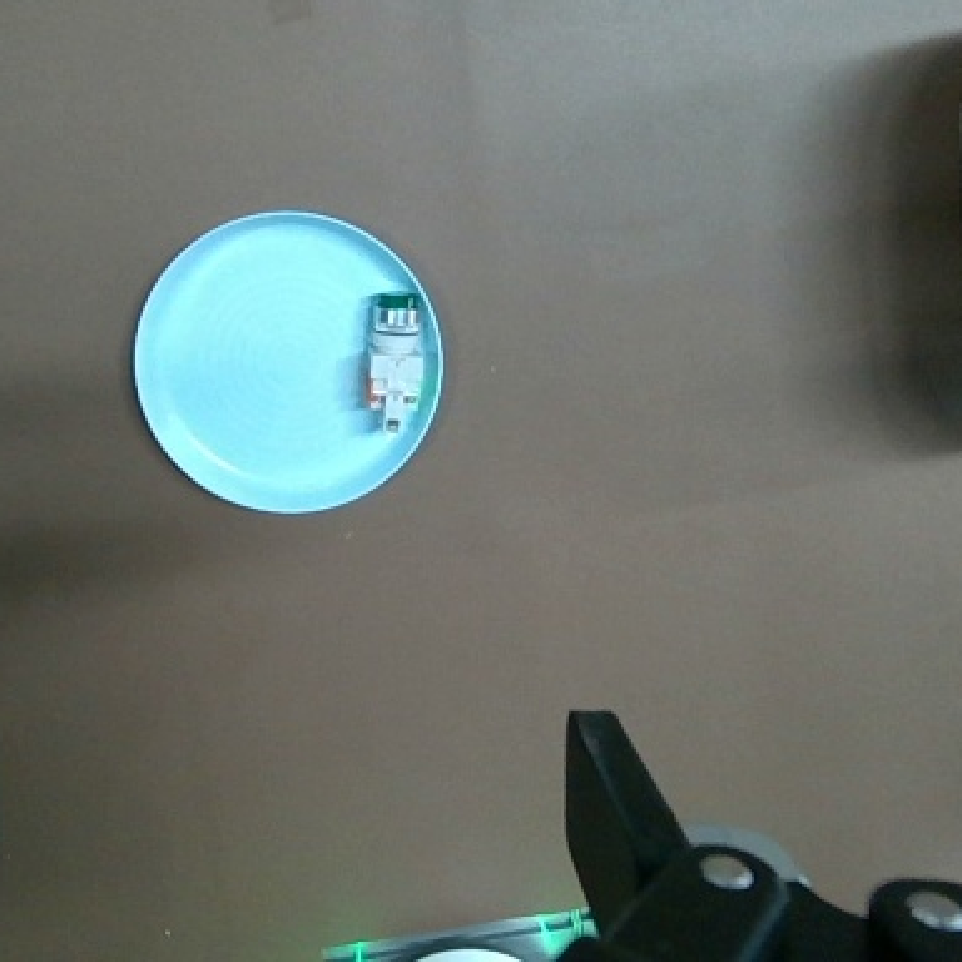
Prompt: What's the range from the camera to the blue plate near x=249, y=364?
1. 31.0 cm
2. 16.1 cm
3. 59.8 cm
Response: 3.

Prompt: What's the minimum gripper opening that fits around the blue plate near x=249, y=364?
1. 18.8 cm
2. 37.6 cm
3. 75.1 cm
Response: 1.

